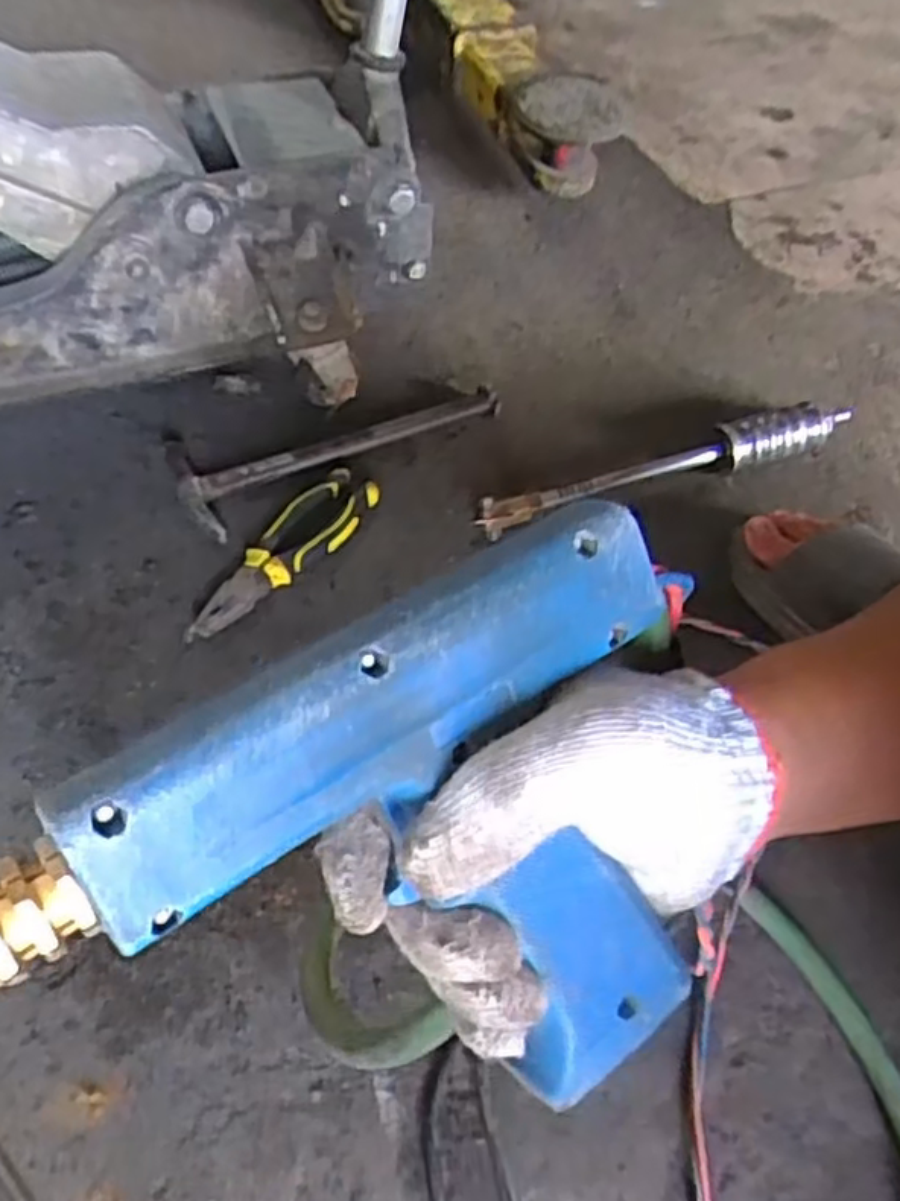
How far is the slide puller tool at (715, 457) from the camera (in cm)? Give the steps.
Edges: (474, 521), (851, 411)
Actual span across the view ≈ 34.9 cm
Span in the image = √((851 - 474)² + (521 - 411)²) = 393 px
Focal length ≈ 950 px
Depth = focal length · actual span / span in the image = 950 · 34.9 / 393 = 84.4 cm
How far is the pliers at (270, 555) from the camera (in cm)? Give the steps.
Edges: (184, 639), (378, 484)
Actual span across the view ≈ 20.3 cm
Span in the image = √((378 - 184)² + (639 - 484)²) = 248 px
Depth = focal length · actual span / span in the image = 950 · 20.3 / 248 = 77.8 cm
